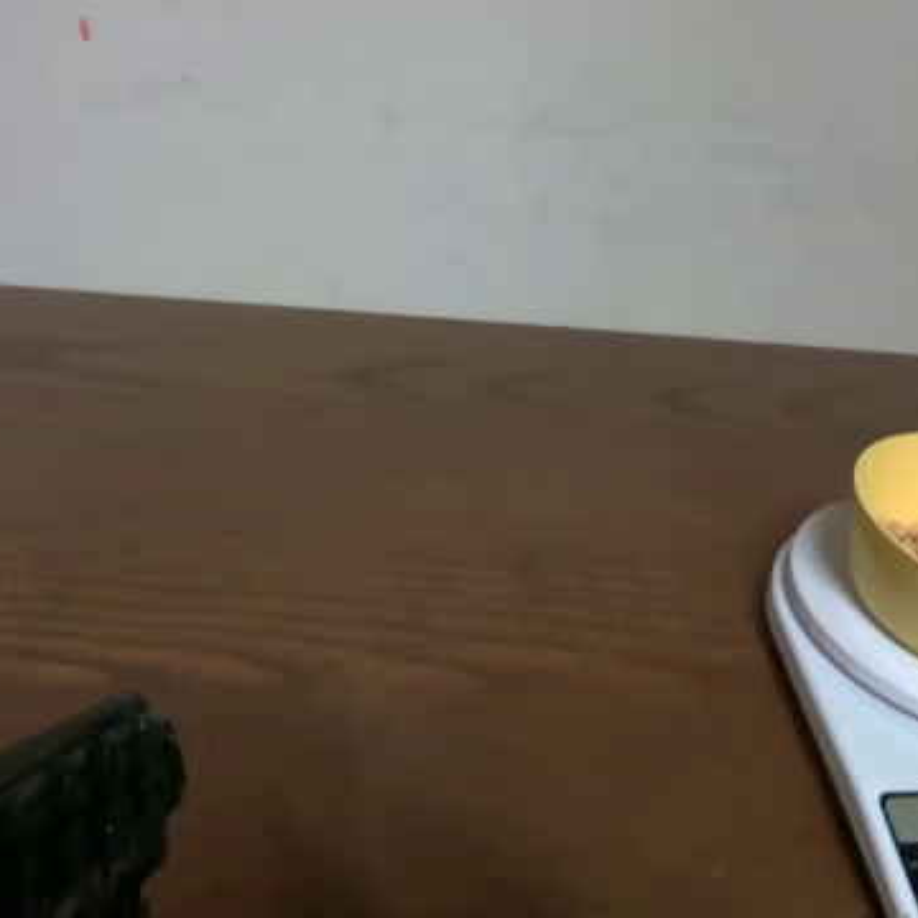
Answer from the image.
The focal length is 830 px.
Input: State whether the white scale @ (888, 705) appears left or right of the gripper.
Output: It's right for the white scale @ (888, 705).
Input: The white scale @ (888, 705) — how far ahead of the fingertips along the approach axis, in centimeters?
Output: Roughly 16.1 cm ahead of the tips.
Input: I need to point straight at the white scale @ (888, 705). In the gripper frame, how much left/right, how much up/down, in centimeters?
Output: Move the gripper 11.5 cm to the right and 14.1 cm down.
